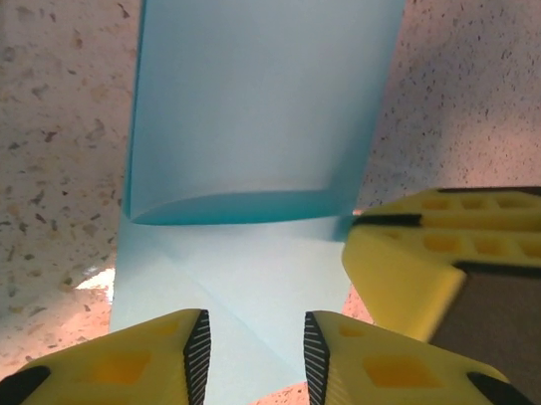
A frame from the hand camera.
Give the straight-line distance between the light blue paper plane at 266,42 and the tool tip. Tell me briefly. Roughly 7.8 centimeters.
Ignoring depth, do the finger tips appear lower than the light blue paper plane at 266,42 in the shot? Yes.
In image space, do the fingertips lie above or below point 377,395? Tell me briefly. In the photo, the fingertips are above point 377,395.
